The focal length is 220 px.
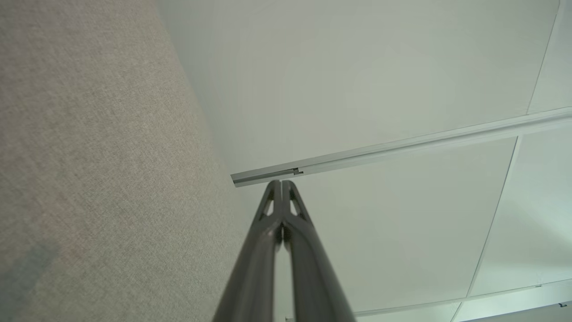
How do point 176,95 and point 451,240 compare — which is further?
point 451,240

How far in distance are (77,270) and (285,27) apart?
0.61m

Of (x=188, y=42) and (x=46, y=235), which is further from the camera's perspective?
(x=188, y=42)

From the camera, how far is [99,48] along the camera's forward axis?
0.17 meters

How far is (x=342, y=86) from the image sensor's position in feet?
2.03

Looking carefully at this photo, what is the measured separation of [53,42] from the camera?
0.431 feet

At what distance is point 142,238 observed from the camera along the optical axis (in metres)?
0.17

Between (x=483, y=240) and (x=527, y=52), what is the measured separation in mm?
740

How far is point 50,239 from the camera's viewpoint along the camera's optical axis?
11.3cm

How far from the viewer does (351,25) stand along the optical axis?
0.54m

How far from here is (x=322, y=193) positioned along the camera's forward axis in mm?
813

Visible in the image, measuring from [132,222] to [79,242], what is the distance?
0.04 m

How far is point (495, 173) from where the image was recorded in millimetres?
742

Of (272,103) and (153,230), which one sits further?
(272,103)

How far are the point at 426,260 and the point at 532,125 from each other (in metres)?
0.66

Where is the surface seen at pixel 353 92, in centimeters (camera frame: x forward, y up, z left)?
(62.6, 22.6, -19.2)

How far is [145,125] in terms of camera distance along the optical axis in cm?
20.2

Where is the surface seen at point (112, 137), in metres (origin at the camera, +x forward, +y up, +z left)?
(0.164, 0.027, 0.133)

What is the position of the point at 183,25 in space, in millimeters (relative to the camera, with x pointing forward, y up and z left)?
(539, 368, 257)

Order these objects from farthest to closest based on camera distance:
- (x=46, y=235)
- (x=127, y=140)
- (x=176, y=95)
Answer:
1. (x=176, y=95)
2. (x=127, y=140)
3. (x=46, y=235)

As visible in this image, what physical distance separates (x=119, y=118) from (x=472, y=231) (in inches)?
46.73

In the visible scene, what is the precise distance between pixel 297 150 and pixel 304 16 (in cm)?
36.6

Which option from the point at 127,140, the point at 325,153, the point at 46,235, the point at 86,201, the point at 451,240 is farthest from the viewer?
the point at 451,240
